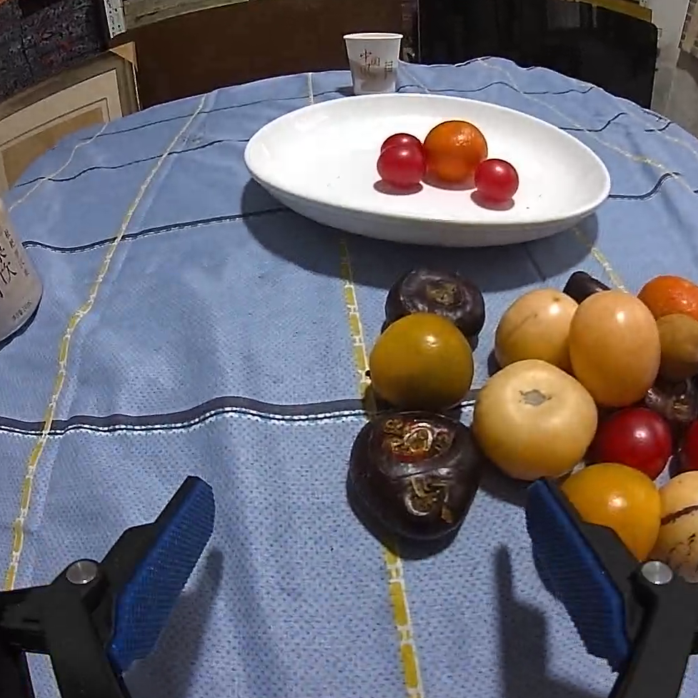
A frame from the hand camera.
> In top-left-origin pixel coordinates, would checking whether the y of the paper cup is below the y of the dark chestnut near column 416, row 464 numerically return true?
yes
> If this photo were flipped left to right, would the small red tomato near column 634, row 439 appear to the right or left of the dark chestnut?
left
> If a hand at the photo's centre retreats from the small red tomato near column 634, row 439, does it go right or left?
left
